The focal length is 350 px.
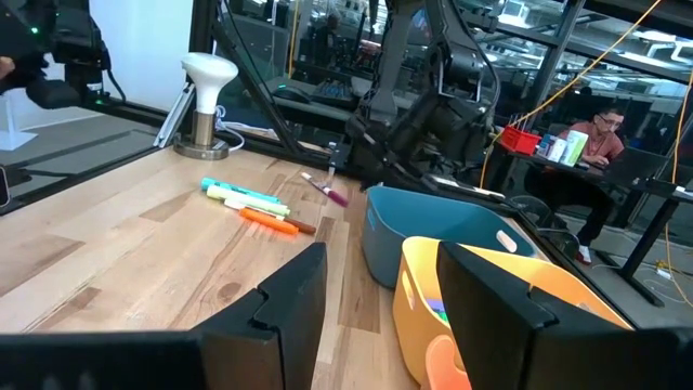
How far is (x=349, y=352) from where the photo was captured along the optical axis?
30.8 cm

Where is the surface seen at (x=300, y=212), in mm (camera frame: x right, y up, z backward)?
(-73, -25, -538)

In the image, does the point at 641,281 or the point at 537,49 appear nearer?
the point at 641,281

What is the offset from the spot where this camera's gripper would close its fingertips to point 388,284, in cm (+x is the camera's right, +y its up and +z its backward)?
(3.5, -8.3, -29.6)

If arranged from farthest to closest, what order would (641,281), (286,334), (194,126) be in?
(641,281), (194,126), (286,334)

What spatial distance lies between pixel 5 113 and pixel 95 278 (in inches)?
113.35

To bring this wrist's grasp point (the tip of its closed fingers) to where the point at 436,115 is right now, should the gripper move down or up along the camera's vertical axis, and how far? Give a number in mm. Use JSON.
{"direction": "up", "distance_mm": 135}

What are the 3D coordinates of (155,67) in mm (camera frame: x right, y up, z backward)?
(-1580, 1052, -2855)

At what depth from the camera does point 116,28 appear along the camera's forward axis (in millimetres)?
2607

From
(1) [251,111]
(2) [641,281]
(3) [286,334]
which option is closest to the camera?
(3) [286,334]

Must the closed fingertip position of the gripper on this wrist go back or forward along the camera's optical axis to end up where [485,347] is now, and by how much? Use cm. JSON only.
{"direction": "back", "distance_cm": 3.3}

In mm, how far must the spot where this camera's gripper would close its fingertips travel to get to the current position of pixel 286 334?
51

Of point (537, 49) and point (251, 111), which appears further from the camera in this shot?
point (537, 49)

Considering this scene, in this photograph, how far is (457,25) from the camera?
1.729 ft

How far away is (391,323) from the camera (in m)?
0.358

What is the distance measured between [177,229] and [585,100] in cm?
383.6

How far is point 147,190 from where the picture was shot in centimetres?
48.1

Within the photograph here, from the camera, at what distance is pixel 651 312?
6.856ft

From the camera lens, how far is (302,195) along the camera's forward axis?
60.2 centimetres

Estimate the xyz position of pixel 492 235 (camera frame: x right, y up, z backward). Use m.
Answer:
(0.207, -0.057, -0.506)

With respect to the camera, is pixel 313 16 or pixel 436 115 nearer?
pixel 436 115

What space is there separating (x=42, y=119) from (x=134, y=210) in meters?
2.912

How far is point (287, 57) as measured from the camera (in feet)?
9.840

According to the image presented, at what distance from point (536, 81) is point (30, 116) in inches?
157.83

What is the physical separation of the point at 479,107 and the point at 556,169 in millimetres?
2002

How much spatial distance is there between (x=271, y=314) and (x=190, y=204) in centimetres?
46.0

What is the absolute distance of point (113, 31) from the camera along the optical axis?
2.600 m
